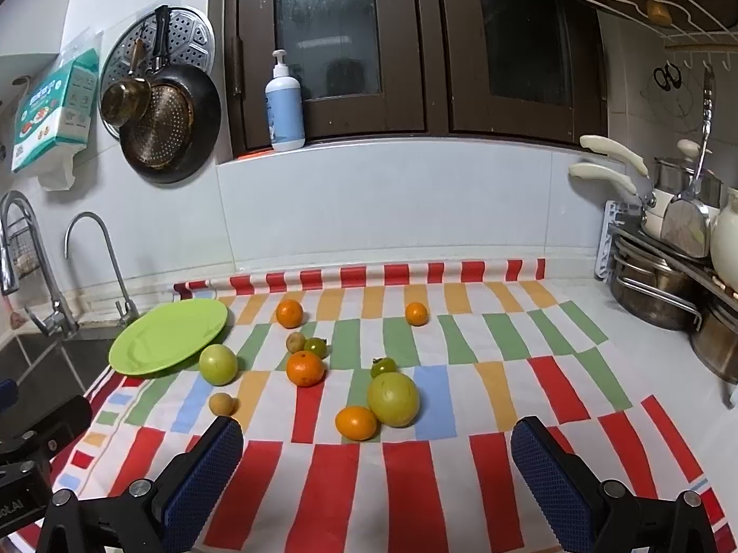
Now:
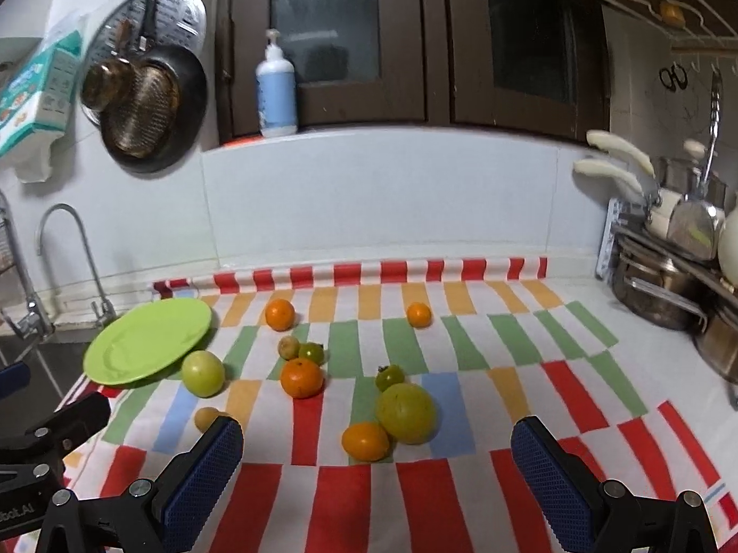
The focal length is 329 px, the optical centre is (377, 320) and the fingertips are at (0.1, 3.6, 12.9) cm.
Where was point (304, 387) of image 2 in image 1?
[307, 377]
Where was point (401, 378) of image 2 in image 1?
[393, 369]
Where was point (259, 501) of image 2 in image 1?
[260, 473]
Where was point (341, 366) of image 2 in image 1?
[342, 359]
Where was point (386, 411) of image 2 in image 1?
[373, 395]
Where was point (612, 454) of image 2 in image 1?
[589, 445]
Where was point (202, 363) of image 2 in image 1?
[218, 355]
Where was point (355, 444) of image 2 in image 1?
[347, 424]
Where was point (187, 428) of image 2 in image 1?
[202, 411]
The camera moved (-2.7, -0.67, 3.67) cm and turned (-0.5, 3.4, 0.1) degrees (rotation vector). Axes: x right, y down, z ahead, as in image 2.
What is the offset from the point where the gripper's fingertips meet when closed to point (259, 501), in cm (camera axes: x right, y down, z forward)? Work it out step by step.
Match in image 1: (260, 473)
Lens distortion: too large to triangulate
Estimated depth: about 21.6 cm
Right of the camera: about -9.1 cm
Down from the camera: about 14.1 cm
From the fingertips = (right, down, depth) - fingertips = (-9.1, 14.1, 21.6) - (0.1, 3.6, 12.9) = (-9.2, 10.5, 8.7) cm
Would closing now pinch that exact spot? no
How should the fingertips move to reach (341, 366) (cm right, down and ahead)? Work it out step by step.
Match in image 1: (342, 359)
Lens distortion: small
Without the rotation = (342, 359) rotated by (0.5, -3.4, -0.1) degrees = (322, 356)
Disparity in x = 322 - 341 = -19 px
Pixels from centre = 322 - 377 = -55 px
Depth = (focal length * move right - pixels from centre * move ahead) / disparity = (329 * (-2.7) - (-55) * 3.67) / (-19) = (-888.3 - (-201.85)) / (-19) = -686.45 / (-19) = 36.1 cm
Right of the camera = (x - centre x) * depth / focal length = (341 - 377) * 36.1 / 329 = -4.0 cm
Down from the camera = (y - centre y) * depth / focal length = (366 - 320) * 36.1 / 329 = 5.0 cm
From the fingertips = (right, down, depth) - fingertips = (-4.0, 5.0, 36.1) - (0.1, 3.6, 12.9) = (-4.1, 1.4, 23.2) cm
Would closing now pinch that exact spot? no
